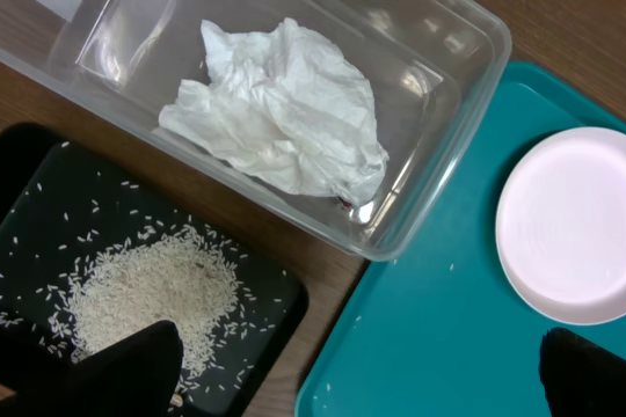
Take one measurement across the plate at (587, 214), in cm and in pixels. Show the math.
Physical size ≈ 19.2 cm
Opposite edges: (587, 127), (587, 324)
Apparent size = 324 - 127 = 197 px
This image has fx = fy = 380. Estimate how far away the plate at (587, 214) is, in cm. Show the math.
Depth = focal length * physical size / apparent size = 380 * 19.2 / 197 = 37.0 cm
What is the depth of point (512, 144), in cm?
36.4
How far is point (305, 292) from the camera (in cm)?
34.9
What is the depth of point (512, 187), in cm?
35.8
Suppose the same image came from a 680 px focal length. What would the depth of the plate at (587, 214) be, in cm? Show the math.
Depth = focal length * physical size / apparent size = 680 * 19.2 / 197 = 66.3 cm
